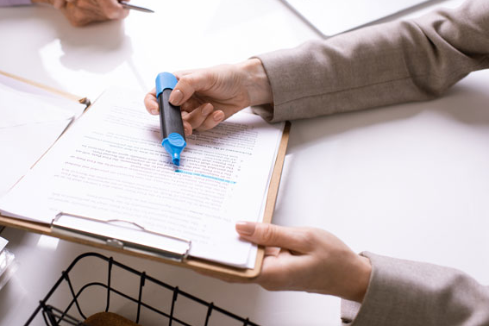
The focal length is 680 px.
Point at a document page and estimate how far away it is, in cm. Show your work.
Pixel: (150, 179)
Endpoints: (34, 169), (266, 184)
Apparent size = √((266 − 34)² + (184 − 169)²) = 232 px
Actual size ≈ 21.8 cm
Depth = focal length × actual size ÷ apparent size = 680 × 21.8 ÷ 232 = 63.9 cm
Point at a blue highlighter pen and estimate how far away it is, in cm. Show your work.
Pixel: (170, 117)
Endpoints: (162, 72), (178, 165)
Apparent size = √((178 − 162)² + (165 − 72)²) = 94 px
Actual size ≈ 9.2 cm
Depth = focal length × actual size ÷ apparent size = 680 × 9.2 ÷ 94 = 66.6 cm
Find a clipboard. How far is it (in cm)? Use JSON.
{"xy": [157, 251], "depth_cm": 57.1}
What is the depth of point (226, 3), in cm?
92.7
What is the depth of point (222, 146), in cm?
68.7
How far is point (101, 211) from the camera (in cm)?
60.3
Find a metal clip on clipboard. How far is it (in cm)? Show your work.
Pixel: (122, 236)
Endpoints: (53, 221), (189, 250)
Apparent size = √((189 − 53)² + (250 − 221)²) = 139 px
Actual size ≈ 11.8 cm
Depth = focal length × actual size ÷ apparent size = 680 × 11.8 ÷ 139 = 57.7 cm
